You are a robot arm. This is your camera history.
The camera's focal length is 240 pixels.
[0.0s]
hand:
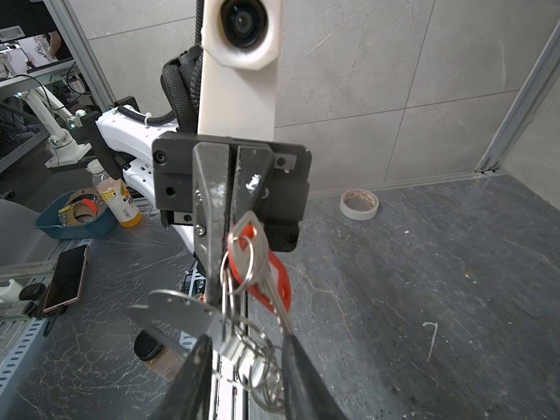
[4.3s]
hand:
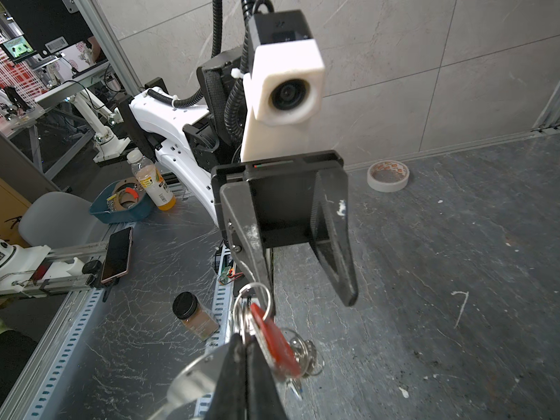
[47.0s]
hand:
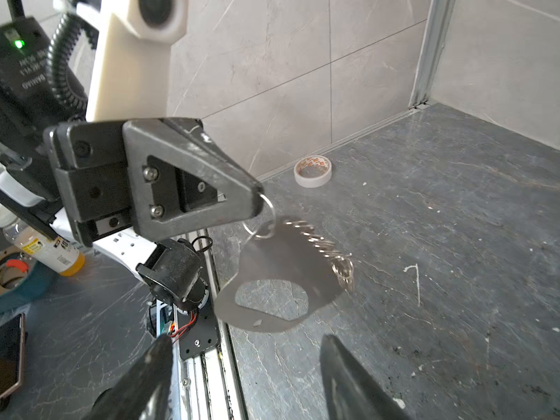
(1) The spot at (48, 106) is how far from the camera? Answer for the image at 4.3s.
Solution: 64.9 cm
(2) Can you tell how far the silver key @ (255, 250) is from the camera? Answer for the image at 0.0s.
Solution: 9.6 cm
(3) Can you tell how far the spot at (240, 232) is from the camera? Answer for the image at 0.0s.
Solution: 9.6 cm
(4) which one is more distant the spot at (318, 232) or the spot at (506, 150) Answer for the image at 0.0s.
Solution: the spot at (506, 150)
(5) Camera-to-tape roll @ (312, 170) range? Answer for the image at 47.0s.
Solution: 62.5 cm
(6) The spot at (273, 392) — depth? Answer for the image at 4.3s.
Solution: 6.3 cm
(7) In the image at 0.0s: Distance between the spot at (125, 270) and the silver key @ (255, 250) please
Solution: 60.5 cm
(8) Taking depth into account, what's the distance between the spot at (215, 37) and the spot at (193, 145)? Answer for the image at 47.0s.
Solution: 48.2 cm
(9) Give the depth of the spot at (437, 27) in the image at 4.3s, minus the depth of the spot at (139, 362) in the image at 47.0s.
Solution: 49.1 cm
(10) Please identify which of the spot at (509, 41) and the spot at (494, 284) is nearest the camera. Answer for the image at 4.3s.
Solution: the spot at (494, 284)
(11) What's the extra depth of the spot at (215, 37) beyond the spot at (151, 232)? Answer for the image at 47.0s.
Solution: 34.5 cm
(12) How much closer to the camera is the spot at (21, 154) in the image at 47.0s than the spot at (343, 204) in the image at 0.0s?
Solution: 47.9 cm
